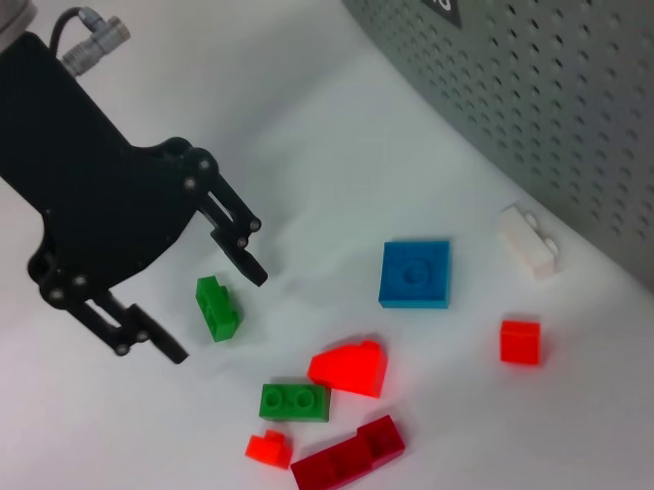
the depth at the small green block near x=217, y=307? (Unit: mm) 318 millimetres
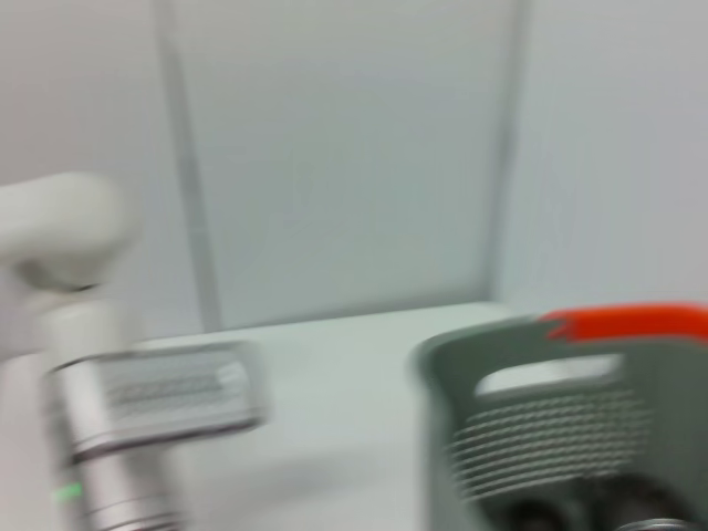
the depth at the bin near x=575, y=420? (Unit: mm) 530 millimetres
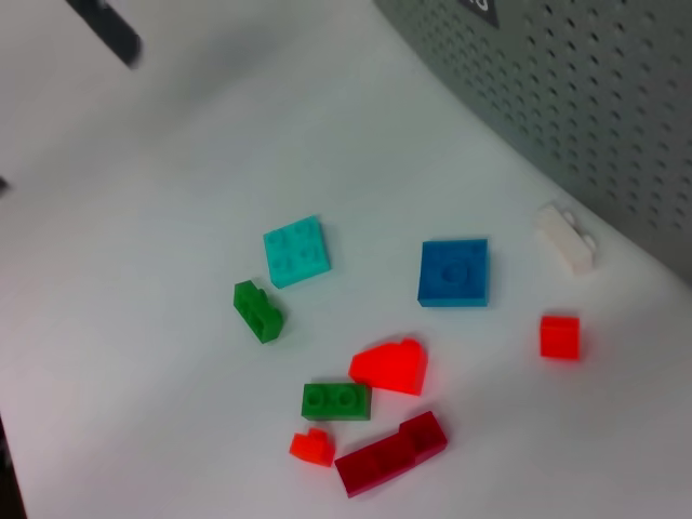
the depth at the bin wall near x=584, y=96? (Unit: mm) 241 millimetres
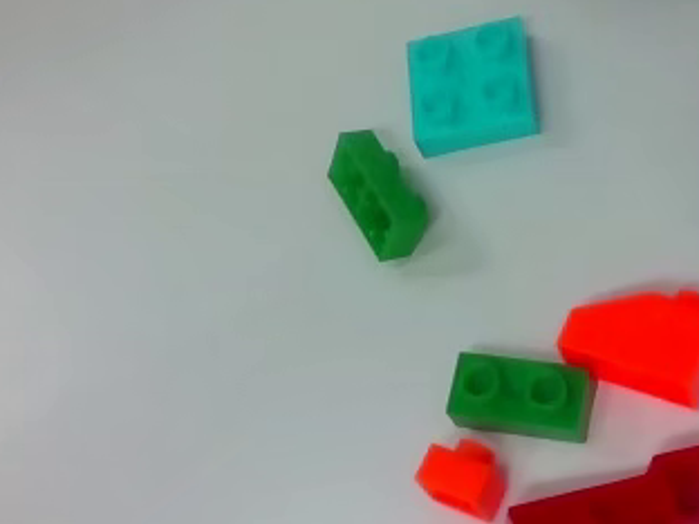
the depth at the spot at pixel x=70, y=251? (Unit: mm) 382 millimetres
